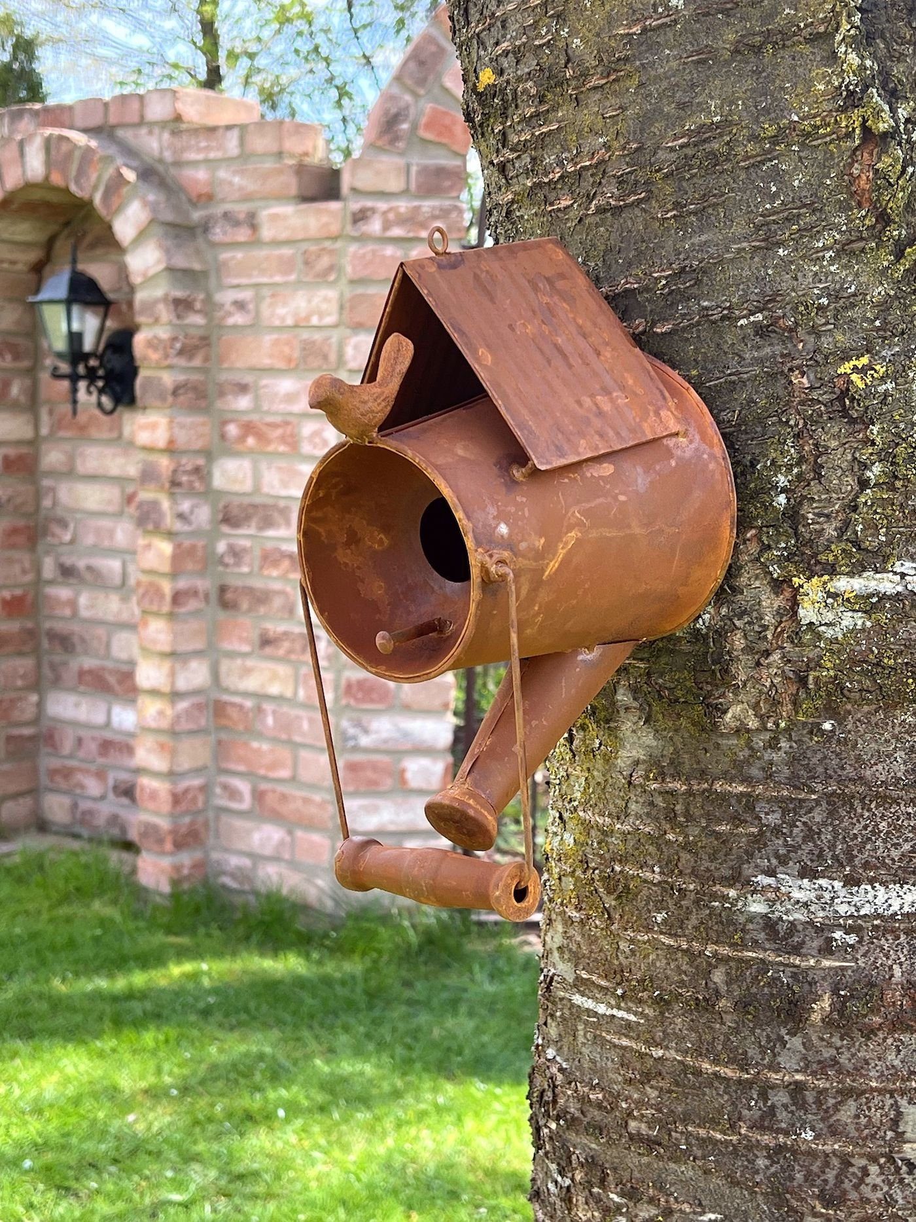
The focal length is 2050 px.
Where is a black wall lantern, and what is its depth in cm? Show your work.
Location: (83, 339)
Opposite edges: (56, 273), (118, 407)
Apparent size = √((118 - 56)² + (407 - 273)²) = 148 px
True size ≈ 35.4 cm
Distance = focal length · true size / apparent size = 2050 · 35.4 / 148 = 490.3 cm
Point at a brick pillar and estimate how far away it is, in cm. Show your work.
Location: (175, 635)
Opposite edges: (165, 890), (175, 338)
Apparent size = √((175 - 165)² + (890 - 338)²) = 552 px
True size ≈ 127.3 cm
Distance = focal length · true size / apparent size = 2050 · 127.3 / 552 = 472.8 cm
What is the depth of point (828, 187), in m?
1.99
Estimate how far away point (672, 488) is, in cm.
196.2
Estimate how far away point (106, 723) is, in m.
5.24
